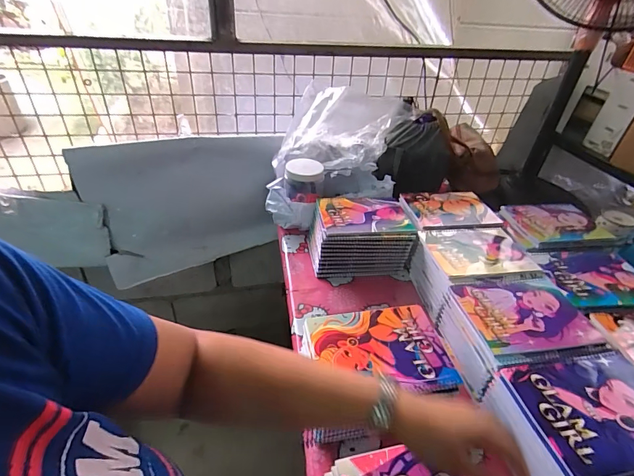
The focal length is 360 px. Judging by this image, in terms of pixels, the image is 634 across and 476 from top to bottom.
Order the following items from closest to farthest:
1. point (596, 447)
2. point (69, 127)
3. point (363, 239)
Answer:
point (596, 447), point (363, 239), point (69, 127)

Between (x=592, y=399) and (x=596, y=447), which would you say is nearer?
(x=596, y=447)

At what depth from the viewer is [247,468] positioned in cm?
109.4

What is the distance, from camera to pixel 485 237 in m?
0.772

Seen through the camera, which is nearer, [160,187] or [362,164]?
[362,164]

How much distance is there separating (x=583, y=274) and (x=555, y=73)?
80.0 cm

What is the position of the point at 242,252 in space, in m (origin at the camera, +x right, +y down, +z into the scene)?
(-0.256, 0.050, 1.249)

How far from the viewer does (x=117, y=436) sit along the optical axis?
24.2 centimetres

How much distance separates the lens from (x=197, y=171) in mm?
1066

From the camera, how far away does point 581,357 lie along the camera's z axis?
536mm

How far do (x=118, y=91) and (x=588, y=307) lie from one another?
1.126 metres

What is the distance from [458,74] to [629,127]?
472 millimetres

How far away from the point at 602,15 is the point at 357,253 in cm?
72.8

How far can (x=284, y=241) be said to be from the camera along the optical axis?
0.903 m

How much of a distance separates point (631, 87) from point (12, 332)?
1342mm

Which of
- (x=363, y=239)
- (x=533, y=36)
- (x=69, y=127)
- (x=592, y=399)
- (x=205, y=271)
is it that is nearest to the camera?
(x=592, y=399)

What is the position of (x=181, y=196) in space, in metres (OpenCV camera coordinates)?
(-0.408, -0.125, 1.090)

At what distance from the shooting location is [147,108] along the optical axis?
95.8 cm

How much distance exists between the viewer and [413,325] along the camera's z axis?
1.897 feet

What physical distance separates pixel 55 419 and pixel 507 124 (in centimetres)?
137.6

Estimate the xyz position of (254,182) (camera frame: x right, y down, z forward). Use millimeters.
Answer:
(-190, -170, 1099)

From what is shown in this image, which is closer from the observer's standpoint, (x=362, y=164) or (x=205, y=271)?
(x=362, y=164)

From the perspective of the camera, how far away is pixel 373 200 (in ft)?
2.881
